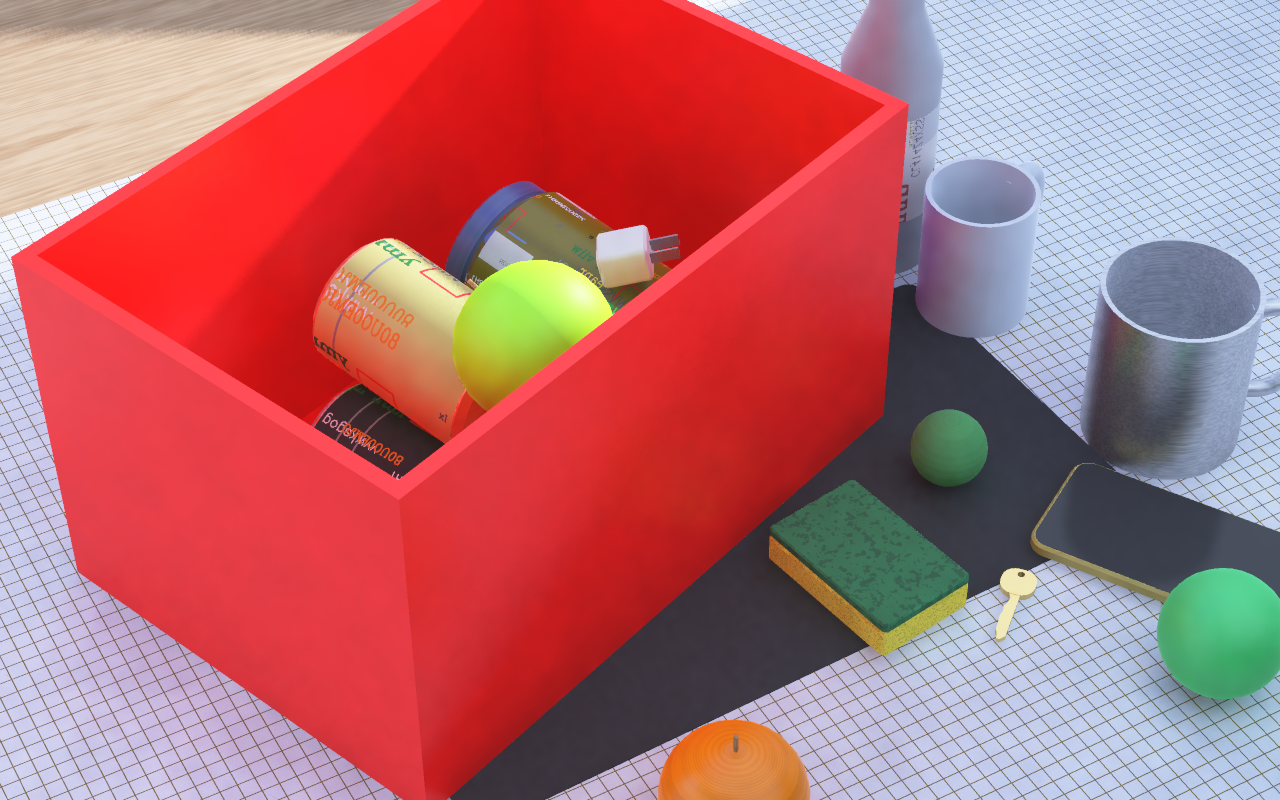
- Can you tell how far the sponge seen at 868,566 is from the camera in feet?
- 4.6 ft
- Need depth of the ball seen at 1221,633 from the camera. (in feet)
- 4.3 ft
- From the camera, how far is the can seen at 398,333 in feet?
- 4.4 ft
